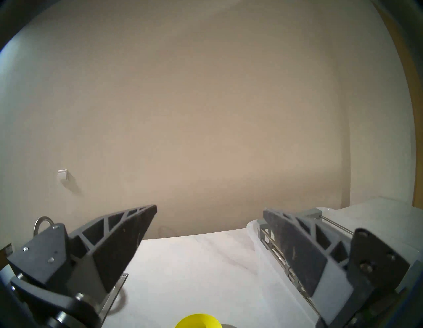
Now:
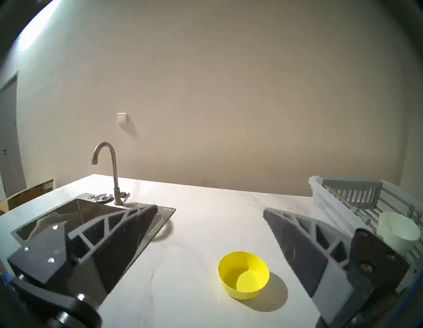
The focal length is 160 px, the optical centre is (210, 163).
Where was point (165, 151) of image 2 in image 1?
[112, 204]
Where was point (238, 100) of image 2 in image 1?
[180, 143]
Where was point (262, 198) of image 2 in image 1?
[218, 239]
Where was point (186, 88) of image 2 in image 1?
[126, 137]
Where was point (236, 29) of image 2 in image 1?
[168, 75]
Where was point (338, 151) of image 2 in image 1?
[281, 173]
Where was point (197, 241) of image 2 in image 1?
[152, 308]
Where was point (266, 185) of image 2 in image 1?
[222, 219]
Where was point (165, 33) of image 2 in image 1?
[99, 84]
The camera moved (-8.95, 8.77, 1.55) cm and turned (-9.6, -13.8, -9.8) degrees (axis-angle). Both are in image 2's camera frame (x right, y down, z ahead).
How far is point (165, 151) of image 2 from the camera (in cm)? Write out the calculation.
Match in image 1: (112, 204)
Lens distortion: too large to triangulate
Depth ≈ 118.8 cm
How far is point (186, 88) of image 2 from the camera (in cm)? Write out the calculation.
Match in image 1: (126, 137)
Lens distortion: small
With the camera's turn undone = (126, 137) rotated by (9.6, 13.8, 9.8) degrees = (175, 102)
Parallax in y = 102 - 88 = 14 px
Pixels from centre = 102 - 163 = -61 px
Depth = (focal length · move down - pixels from centre · move ahead) / parallax = (160 · 8.77 - (-61) · 1.55) / 14 = (1403.2 - (-94.55)) / 14 = 1497.75 / 14 = 107.0 cm
